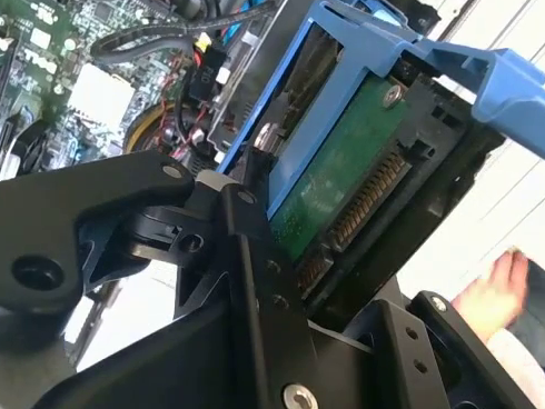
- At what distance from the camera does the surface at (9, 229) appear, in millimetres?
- about 70 millimetres
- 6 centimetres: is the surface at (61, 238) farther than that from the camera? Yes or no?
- yes
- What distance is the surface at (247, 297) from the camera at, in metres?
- about 0.081 metres
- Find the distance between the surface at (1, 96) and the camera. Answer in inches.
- about 14.7 inches
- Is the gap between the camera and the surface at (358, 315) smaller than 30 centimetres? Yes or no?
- yes
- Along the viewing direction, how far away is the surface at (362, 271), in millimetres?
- about 108 millimetres
